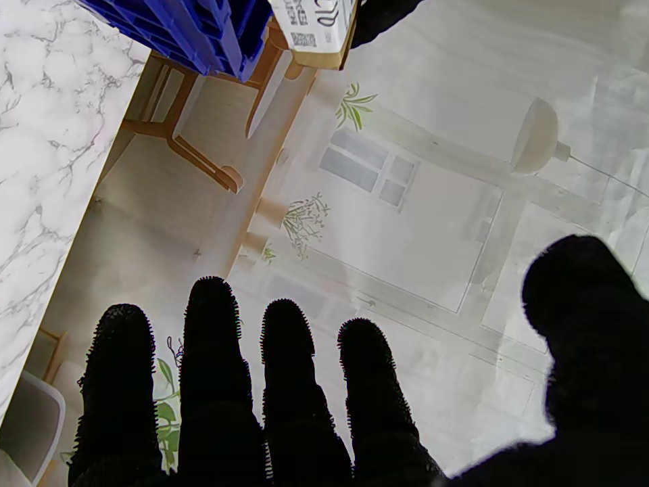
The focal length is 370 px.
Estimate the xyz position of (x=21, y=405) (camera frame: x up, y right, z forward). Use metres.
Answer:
(-0.246, -0.460, 0.532)

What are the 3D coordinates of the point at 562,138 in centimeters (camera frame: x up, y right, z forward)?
(17.9, 40.4, 64.6)

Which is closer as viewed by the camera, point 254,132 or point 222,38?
point 222,38

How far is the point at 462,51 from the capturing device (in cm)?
66.1

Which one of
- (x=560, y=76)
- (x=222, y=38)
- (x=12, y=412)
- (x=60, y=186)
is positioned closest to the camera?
(x=222, y=38)

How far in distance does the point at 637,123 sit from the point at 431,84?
0.37 m

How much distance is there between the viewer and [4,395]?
1.483ft

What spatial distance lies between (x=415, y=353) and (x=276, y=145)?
397 mm

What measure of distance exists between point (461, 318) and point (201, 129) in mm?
525

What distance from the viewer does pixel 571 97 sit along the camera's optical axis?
659 mm

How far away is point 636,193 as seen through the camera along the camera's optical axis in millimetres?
649

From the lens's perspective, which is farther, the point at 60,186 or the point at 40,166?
the point at 60,186

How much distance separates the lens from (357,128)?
61.0 centimetres

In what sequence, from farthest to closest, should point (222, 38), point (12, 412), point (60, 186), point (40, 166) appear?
point (12, 412), point (60, 186), point (40, 166), point (222, 38)

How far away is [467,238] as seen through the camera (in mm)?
611

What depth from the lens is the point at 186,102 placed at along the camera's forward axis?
2.019 feet

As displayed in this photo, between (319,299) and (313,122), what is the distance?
28.5cm

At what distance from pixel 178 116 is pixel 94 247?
0.834 feet

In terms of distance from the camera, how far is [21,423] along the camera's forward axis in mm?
538

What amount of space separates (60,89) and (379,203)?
0.44 m

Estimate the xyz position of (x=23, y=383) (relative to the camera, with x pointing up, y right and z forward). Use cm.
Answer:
(-21.0, -45.2, 52.7)

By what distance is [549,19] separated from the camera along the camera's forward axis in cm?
68.5

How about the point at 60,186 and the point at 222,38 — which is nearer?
the point at 222,38
